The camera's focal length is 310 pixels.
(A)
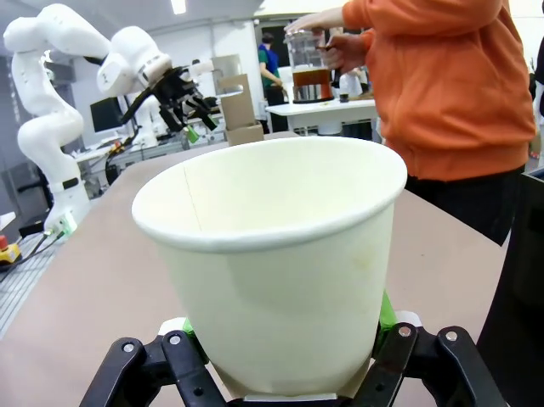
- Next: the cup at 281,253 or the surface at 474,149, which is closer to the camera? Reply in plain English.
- For the cup at 281,253 versus the surface at 474,149, closer to the camera is the cup at 281,253.
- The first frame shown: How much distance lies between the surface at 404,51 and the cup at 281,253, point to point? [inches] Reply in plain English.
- The cup at 281,253 lies at a distance from the surface at 404,51 of about 20.8 inches.
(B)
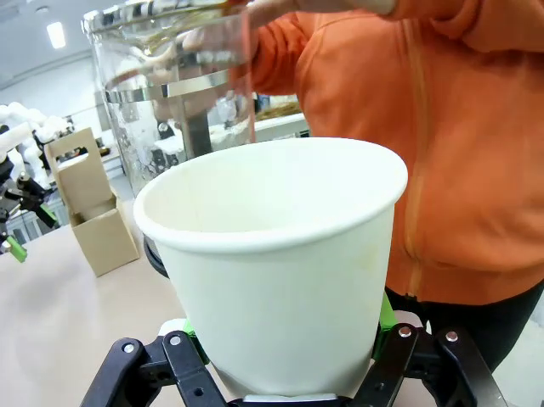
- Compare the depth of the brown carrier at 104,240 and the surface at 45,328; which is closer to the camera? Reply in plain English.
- Between the surface at 45,328 and the brown carrier at 104,240, the nearer to the camera turns out to be the surface at 45,328.
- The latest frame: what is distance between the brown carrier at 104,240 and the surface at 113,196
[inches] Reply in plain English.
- Measured point to point, the brown carrier at 104,240 and the surface at 113,196 are 4.3 inches apart.
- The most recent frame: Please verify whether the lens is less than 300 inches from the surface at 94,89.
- Yep
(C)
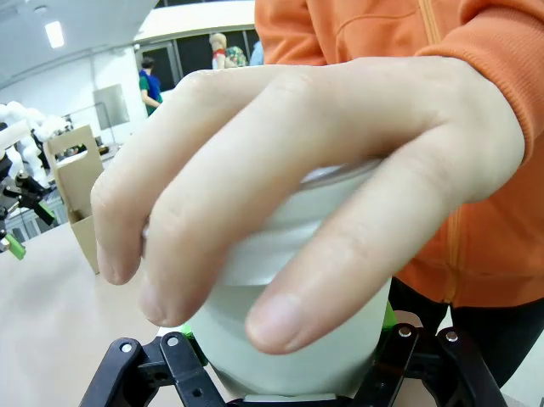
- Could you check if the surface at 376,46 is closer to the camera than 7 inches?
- Nope
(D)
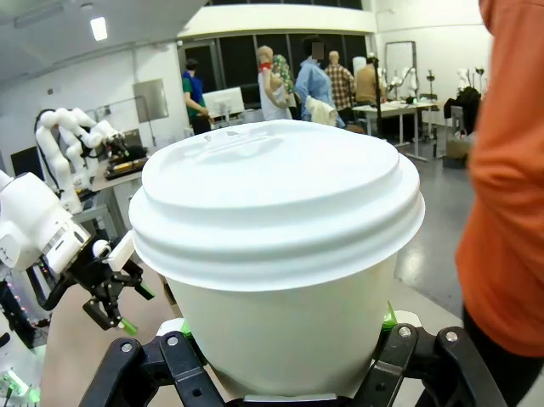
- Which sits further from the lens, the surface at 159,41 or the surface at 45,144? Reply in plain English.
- Ranking the surface at 45,144 and the surface at 159,41 by depth, the farther comes out as the surface at 159,41.
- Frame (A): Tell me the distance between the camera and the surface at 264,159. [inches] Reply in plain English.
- Relative to the camera, the surface at 264,159 sits at a depth of 5.1 inches.
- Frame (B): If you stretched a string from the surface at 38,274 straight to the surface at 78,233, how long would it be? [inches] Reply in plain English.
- The vector from the surface at 38,274 to the surface at 78,233 has a length of 7.8 inches.
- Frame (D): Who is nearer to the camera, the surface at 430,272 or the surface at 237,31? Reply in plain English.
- Looking at the surface at 430,272 and the surface at 237,31, the camera sits closer to the surface at 430,272.
